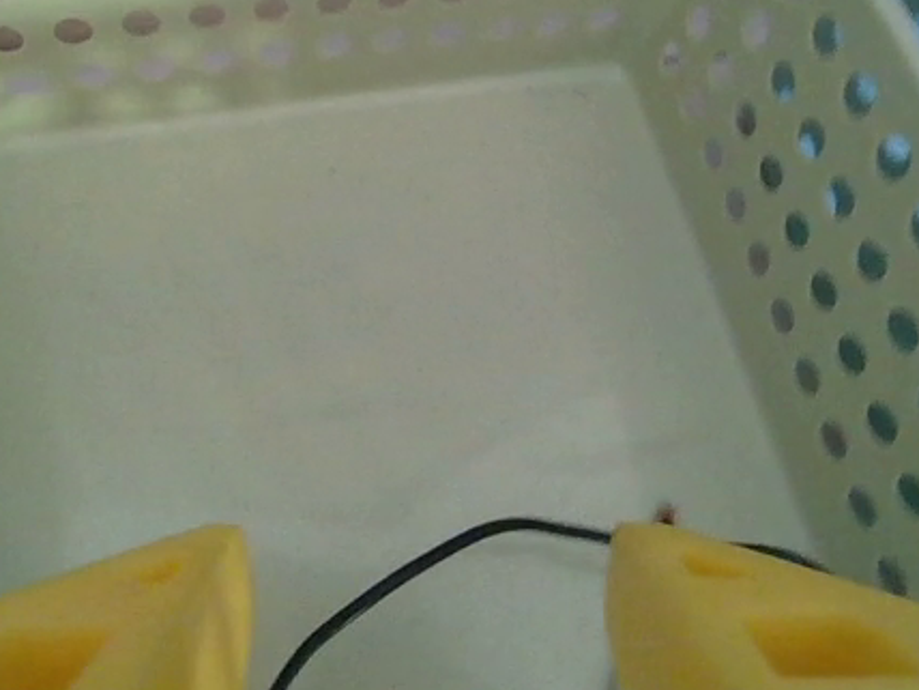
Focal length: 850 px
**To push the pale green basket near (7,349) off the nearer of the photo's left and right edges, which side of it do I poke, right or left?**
Right

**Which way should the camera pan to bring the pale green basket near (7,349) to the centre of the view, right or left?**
Left

